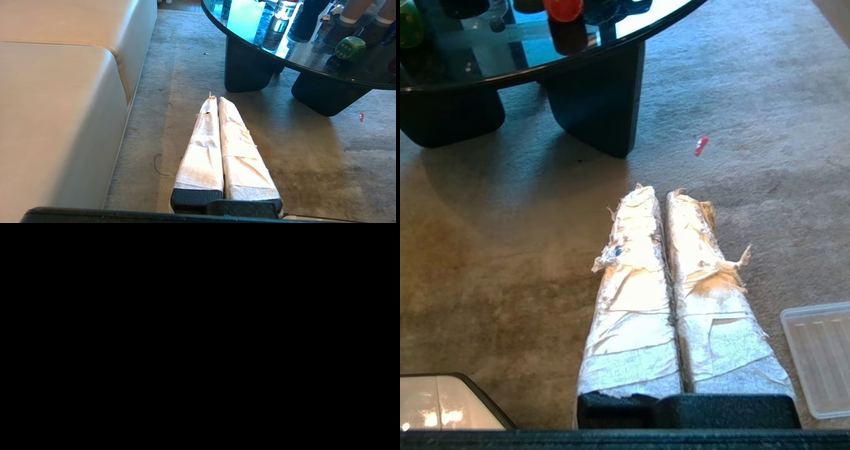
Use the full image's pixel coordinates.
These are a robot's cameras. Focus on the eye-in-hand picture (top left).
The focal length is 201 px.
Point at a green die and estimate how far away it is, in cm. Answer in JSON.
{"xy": [350, 48], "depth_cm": 52.8}
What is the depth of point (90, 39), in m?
0.54
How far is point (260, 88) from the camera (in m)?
1.09
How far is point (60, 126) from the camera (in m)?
0.36
